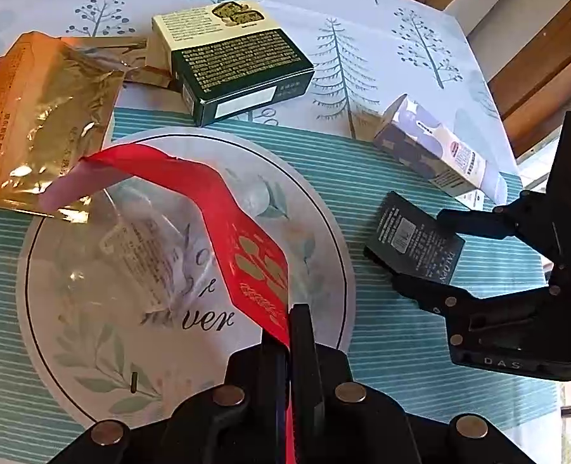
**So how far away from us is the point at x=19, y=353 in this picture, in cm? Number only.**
16.6

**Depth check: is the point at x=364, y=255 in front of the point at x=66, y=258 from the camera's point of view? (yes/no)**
No

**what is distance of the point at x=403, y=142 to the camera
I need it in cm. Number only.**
26.5

